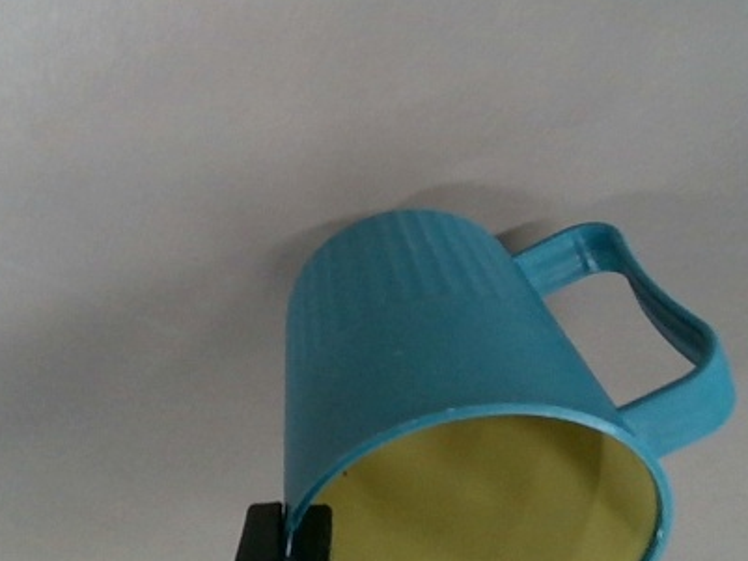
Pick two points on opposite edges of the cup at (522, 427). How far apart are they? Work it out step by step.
Real size ≈ 9.5 cm
Edges: (286, 409), (695, 441)
Size in pixels = sqrt((695 - 286)^2 + (441 - 409)^2) = 410 px
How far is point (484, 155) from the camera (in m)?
0.237
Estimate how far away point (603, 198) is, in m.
0.237
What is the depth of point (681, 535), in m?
0.281
